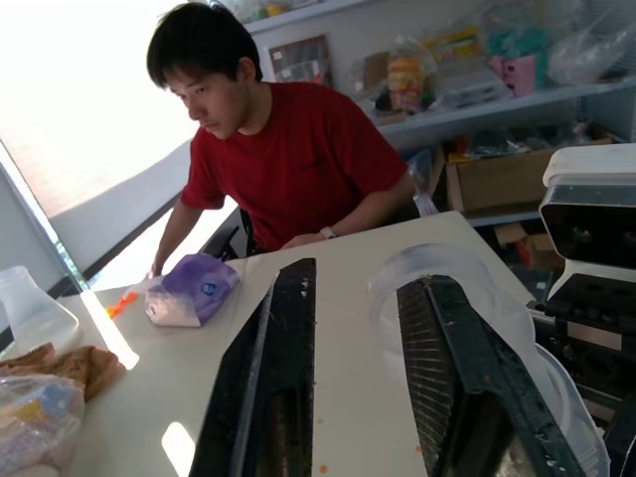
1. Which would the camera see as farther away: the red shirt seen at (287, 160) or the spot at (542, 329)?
the red shirt seen at (287, 160)
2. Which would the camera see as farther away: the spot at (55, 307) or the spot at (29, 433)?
the spot at (55, 307)
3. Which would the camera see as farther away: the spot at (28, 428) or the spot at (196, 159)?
the spot at (196, 159)
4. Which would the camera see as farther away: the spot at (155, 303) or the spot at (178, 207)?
the spot at (178, 207)
